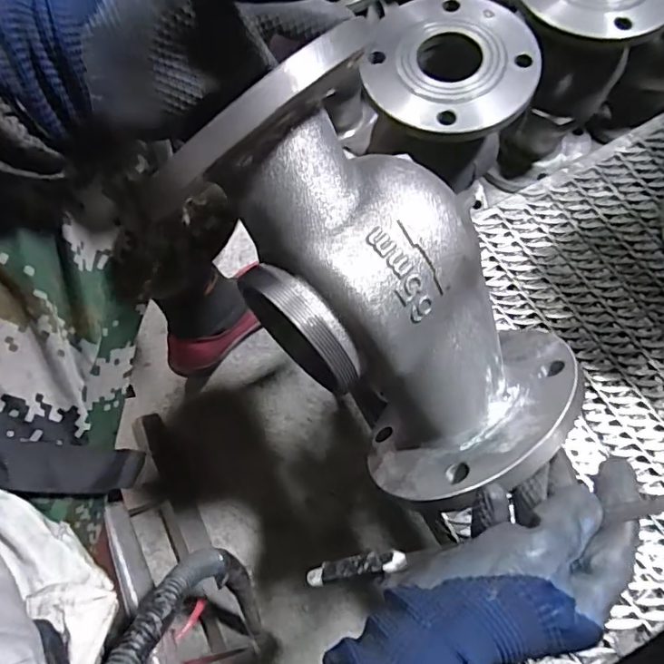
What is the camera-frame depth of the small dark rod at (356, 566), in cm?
32.7
